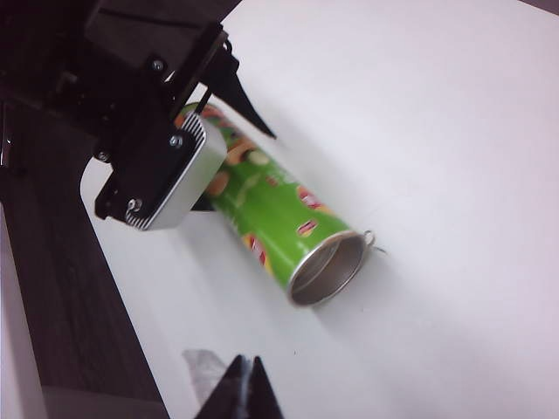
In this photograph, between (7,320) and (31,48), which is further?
(7,320)

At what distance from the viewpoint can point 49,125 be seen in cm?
199.2

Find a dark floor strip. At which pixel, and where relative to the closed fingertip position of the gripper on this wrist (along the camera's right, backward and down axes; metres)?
(52,288), offset (-0.869, -1.417, 0.267)

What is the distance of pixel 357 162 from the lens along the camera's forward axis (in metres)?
0.357

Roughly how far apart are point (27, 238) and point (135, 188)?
178.4cm

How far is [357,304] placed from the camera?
0.307m

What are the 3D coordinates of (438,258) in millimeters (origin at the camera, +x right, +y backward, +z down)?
(115, -296, 38)

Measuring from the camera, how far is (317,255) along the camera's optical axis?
10.51 inches

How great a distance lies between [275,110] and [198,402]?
28.8cm

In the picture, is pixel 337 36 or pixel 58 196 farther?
pixel 58 196

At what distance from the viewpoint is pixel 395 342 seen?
28.6cm

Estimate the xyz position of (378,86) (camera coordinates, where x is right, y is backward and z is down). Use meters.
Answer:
(0.090, -0.380, -0.116)

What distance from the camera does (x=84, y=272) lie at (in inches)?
58.12

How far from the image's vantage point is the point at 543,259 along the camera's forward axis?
26.8 centimetres

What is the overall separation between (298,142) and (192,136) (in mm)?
180

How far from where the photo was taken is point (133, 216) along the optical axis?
0.758 feet

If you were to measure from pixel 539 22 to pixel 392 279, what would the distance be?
0.832 ft

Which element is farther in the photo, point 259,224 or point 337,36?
point 337,36
